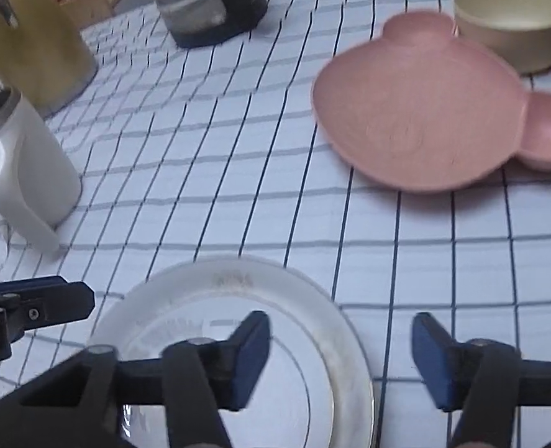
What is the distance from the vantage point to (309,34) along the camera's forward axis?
502mm

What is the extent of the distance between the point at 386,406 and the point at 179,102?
39.0 centimetres

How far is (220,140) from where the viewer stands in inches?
17.29

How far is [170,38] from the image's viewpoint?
626 millimetres

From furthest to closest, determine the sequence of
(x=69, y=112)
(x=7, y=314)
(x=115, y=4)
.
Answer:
(x=115, y=4) > (x=69, y=112) > (x=7, y=314)

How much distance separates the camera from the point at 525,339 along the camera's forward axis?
23.4 cm

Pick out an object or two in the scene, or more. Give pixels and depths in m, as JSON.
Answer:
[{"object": "white plate", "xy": [295, 376], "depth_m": 0.262}, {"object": "pink bear plate", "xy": [426, 108], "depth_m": 0.368}]

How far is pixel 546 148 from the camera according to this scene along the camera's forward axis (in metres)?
0.292

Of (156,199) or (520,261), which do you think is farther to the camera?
(156,199)

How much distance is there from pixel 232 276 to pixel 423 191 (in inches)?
5.87

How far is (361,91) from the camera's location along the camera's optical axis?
39.6cm

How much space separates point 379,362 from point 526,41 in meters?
0.281

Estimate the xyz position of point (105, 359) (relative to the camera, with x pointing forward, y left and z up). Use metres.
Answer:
(0.089, 0.036, -0.028)

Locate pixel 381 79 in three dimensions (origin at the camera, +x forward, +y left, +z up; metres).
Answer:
(0.399, -0.094, 0.132)

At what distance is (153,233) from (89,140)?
21.4 centimetres

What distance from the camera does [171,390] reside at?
0.255 ft

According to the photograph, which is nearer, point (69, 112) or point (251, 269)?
point (251, 269)

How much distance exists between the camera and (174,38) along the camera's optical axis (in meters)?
0.575
